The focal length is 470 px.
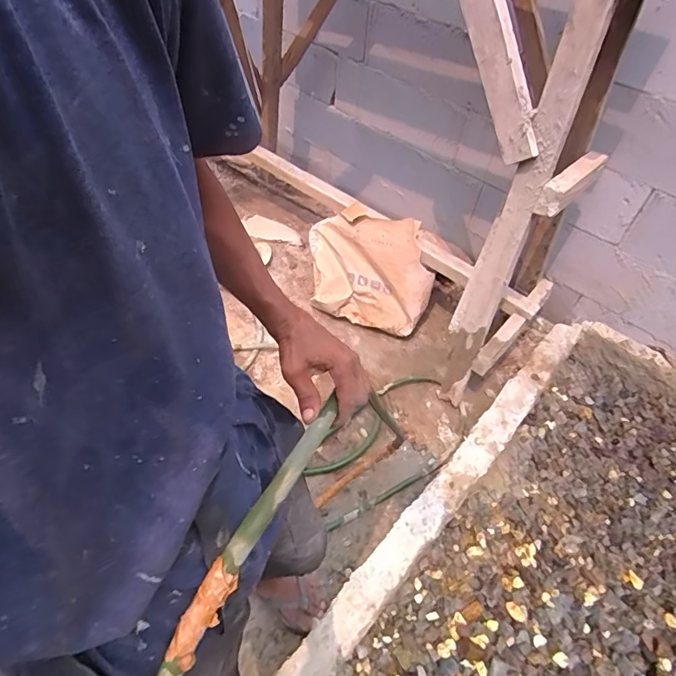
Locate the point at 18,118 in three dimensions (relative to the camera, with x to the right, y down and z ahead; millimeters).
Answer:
(-121, -83, 177)

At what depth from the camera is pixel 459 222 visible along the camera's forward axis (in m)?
1.68

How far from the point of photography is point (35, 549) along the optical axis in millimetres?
228

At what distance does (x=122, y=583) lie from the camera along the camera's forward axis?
0.963 ft

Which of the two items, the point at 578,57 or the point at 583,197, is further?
the point at 583,197

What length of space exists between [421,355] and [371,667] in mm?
907

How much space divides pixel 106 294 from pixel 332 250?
4.583 ft

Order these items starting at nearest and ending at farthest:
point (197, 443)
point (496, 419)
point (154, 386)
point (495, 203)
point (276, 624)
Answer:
point (154, 386)
point (197, 443)
point (276, 624)
point (496, 419)
point (495, 203)

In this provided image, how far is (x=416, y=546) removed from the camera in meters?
0.98

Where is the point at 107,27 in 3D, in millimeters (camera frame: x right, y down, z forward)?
(-104, -140, 211)

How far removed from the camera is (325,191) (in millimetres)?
1610

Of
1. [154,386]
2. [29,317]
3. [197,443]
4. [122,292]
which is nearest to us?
[29,317]

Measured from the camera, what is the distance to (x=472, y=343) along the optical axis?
1246mm

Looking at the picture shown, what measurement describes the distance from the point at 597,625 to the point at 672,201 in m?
1.01

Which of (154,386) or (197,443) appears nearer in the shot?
(154,386)

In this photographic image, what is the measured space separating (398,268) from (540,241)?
1.394ft

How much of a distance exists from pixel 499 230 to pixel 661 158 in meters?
0.46

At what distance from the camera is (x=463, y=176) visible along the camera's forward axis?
63.86 inches

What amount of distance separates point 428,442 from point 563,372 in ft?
1.45

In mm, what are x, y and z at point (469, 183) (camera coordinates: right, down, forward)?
(457, -538, 1631)

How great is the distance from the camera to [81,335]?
0.23 metres

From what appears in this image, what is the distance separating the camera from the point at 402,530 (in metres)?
0.99

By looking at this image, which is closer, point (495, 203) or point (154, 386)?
point (154, 386)
